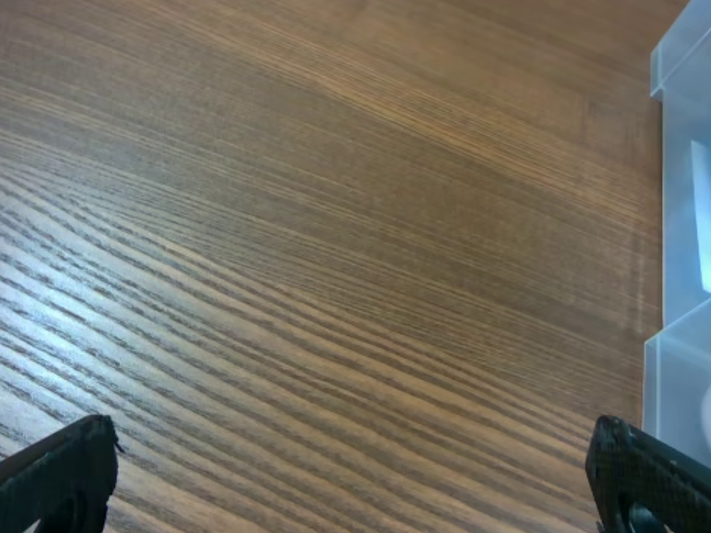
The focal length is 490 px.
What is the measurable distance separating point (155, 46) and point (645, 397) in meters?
0.303

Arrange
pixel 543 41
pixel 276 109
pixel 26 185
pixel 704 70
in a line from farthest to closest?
pixel 543 41 > pixel 704 70 > pixel 276 109 > pixel 26 185

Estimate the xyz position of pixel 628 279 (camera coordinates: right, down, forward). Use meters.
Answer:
(0.145, 0.007, 0.260)

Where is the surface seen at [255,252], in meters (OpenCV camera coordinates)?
(-0.044, -0.006, 0.216)

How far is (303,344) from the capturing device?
0.201 meters

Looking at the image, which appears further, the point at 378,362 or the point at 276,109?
the point at 276,109

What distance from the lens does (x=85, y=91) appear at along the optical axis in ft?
0.778

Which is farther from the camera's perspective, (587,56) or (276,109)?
(587,56)

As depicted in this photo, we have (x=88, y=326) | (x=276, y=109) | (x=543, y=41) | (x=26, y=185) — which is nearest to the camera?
(x=88, y=326)

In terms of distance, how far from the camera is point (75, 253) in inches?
7.75

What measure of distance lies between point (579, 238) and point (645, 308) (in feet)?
0.158

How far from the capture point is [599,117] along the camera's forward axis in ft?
1.061

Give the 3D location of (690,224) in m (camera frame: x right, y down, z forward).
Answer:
(0.194, -0.024, 0.282)

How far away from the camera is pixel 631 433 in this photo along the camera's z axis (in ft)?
0.271

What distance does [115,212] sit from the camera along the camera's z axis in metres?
0.210

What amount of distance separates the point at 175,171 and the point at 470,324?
0.153 metres

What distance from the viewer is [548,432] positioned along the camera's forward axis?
0.678 ft

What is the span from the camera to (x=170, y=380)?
0.182m

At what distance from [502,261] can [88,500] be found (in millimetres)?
205

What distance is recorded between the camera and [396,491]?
18.2cm

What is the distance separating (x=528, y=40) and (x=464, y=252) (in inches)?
7.83

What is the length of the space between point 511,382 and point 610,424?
12.9cm

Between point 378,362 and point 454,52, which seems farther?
point 454,52
